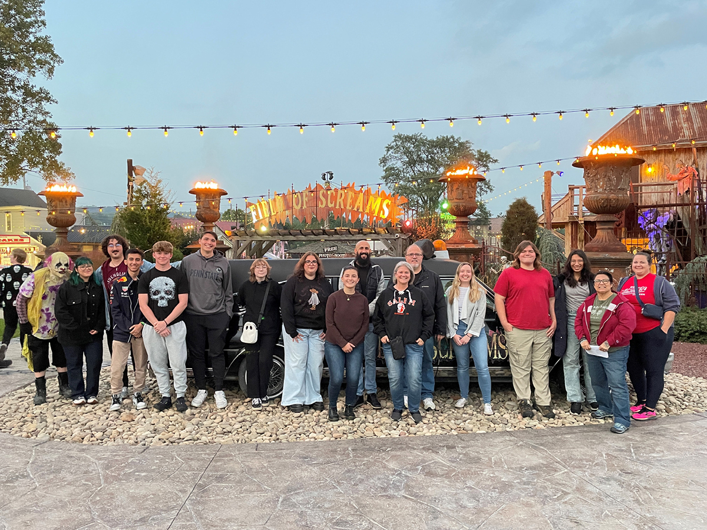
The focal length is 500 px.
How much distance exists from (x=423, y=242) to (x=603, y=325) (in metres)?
2.04

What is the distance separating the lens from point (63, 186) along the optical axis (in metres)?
13.6

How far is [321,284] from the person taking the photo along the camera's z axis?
17.1 feet

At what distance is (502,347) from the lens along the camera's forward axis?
545 centimetres

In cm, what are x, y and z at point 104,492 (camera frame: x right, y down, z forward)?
(-173, 158, 350)

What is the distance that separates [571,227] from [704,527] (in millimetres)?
19759

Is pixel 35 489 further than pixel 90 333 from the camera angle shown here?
No

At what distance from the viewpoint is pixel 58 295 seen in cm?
528

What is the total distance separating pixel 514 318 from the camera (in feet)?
16.7

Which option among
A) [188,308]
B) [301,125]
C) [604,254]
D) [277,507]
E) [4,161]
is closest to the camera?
[277,507]

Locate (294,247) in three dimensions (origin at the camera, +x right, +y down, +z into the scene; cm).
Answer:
(-209, -61, 1780)

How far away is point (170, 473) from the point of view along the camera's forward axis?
3.80 m

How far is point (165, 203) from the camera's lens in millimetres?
18516

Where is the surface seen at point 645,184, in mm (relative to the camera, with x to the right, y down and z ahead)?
(9244, -2565, 15961)

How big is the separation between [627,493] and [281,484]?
2.37 metres

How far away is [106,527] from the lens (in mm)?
3027

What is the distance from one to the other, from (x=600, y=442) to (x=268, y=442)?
2896mm

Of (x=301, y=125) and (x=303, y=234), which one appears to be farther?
(x=301, y=125)

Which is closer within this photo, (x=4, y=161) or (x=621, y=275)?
(x=621, y=275)

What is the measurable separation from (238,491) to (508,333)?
3.03 m

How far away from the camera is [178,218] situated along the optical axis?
66.1m

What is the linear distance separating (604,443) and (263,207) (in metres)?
8.61

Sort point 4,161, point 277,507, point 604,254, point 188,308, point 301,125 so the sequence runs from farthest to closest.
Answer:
1. point 4,161
2. point 301,125
3. point 604,254
4. point 188,308
5. point 277,507
